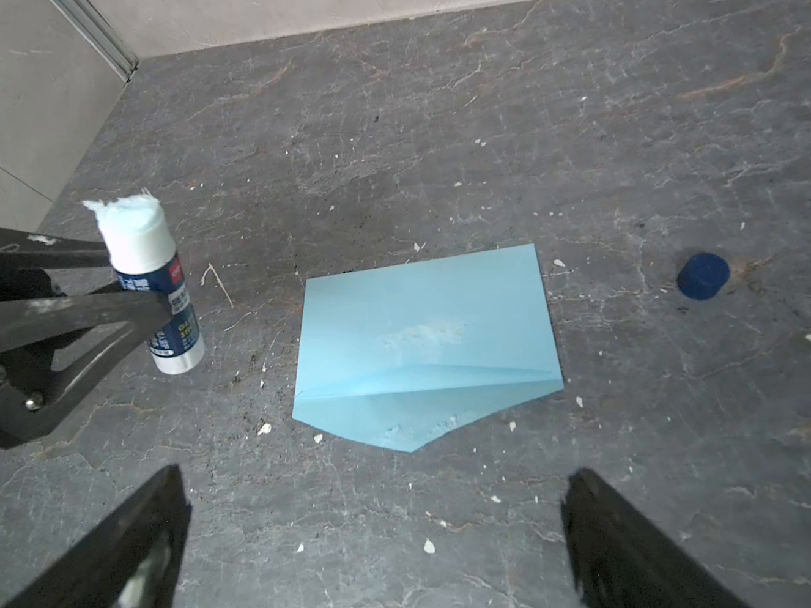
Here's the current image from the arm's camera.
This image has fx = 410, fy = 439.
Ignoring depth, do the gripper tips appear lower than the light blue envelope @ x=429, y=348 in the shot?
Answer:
yes
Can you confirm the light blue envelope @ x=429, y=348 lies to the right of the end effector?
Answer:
yes
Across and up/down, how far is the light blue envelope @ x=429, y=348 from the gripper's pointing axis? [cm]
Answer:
4.6 centimetres to the right, 13.5 centimetres down
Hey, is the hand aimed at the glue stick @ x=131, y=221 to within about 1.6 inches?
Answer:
no
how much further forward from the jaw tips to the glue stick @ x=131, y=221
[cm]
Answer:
~8.9 centimetres
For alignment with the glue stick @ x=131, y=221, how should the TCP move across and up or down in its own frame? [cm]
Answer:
9.4 centimetres to the left, 2.4 centimetres up
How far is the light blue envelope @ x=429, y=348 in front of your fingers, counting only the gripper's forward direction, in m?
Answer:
~0.210 metres
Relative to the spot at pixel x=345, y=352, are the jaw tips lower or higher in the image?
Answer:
lower
